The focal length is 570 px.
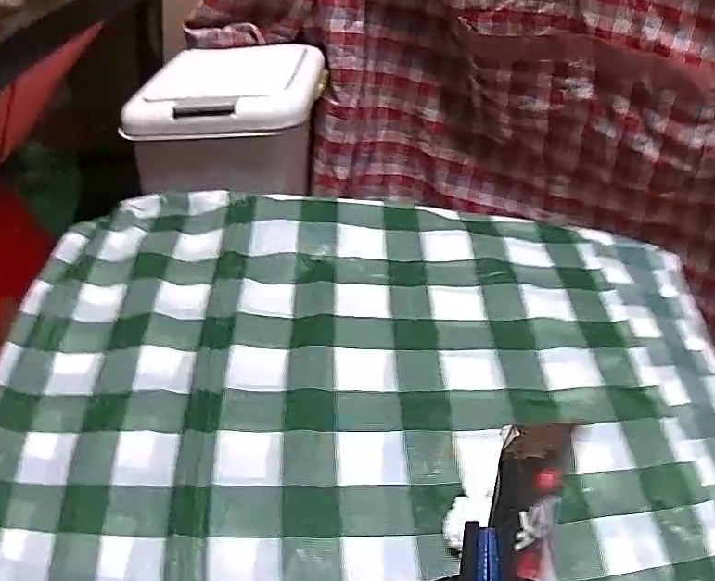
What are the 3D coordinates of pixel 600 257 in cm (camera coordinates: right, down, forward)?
(18.4, -3.0, 41.1)

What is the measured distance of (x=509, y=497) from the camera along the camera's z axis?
121 mm

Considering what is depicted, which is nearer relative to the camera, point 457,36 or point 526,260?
point 526,260

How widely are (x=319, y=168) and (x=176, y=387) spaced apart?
1.645 feet

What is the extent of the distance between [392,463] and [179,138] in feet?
1.343

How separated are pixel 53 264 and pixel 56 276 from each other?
14 mm

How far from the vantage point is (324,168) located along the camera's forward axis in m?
0.748

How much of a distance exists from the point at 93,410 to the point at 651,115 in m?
0.598

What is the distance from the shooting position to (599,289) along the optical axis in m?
0.379

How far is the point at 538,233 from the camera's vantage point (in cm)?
43.1

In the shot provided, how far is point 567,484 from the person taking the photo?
258mm

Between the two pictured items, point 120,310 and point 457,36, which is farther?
point 457,36

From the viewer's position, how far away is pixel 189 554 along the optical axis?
0.226m

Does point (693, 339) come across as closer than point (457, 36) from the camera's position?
Yes

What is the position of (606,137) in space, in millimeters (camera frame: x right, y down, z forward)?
(279, -190, 610)

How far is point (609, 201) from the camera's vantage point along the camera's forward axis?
0.667 m

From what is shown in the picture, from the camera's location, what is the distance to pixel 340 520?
0.243 m

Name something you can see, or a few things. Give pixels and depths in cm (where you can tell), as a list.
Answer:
- red plaid shirt [580, 69]: 58.8 cm
- black snack sachet [532, 498]
- white lidded bin [223, 111]: 52.8 cm
- green checked table [209, 440]: 27.4 cm
